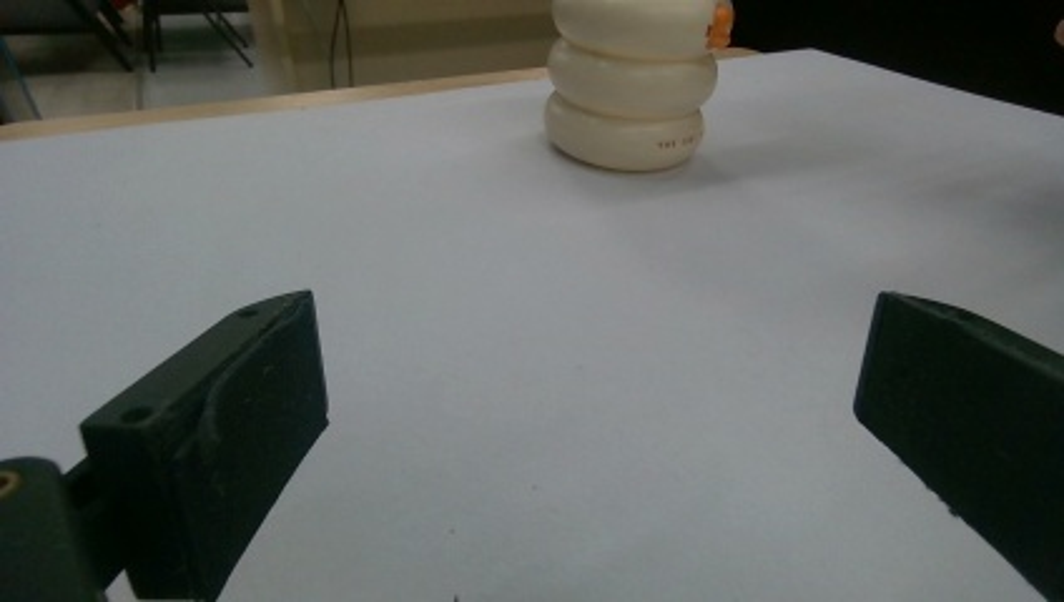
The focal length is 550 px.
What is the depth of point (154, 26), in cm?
296.6
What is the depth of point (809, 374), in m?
0.204
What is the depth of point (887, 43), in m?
0.804
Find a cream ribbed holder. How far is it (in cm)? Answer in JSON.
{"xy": [631, 63], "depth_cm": 29.8}
